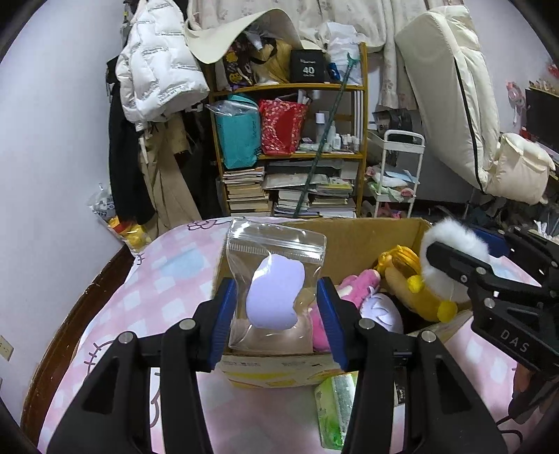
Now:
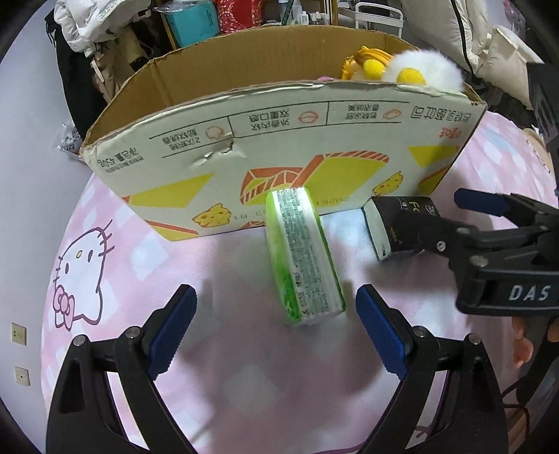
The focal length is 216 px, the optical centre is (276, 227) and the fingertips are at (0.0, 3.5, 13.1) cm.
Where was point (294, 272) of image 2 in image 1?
[341, 425]
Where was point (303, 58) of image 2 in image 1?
[357, 249]
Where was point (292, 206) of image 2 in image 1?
[343, 387]
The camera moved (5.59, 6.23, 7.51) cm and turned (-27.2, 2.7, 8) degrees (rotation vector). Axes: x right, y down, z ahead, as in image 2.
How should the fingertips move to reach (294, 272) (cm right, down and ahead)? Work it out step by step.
Match in image 1: (341, 425)
Lens distortion: too large to triangulate
Depth by eye ≈ 10.2 cm
Right of the camera = (x − centre x) × depth ÷ focal length = (294 − 276) × 10.2 ÷ 216 = 0.8 cm
Down from the camera = (y − centre y) × depth ÷ focal length = (272 − 227) × 10.2 ÷ 216 = 2.1 cm
Offset = (right, down, depth) − fingertips = (0.8, 2.1, 10.2) − (0.0, 3.5, 13.1) = (0.8, -1.4, -2.9) cm
Between the fingers? no
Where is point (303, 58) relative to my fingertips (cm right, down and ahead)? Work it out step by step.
Match in image 1: (357, 249)
Lens distortion: too large to triangulate
Depth by eye ≈ 16.4 cm
Right of the camera ≈ 2.7 cm
Down from the camera ≈ -16.7 cm
Offset = (right, down, depth) − fingertips = (2.7, -16.7, 16.4) − (0.0, 3.5, 13.1) = (2.7, -20.2, 3.3) cm
Between the fingers? no
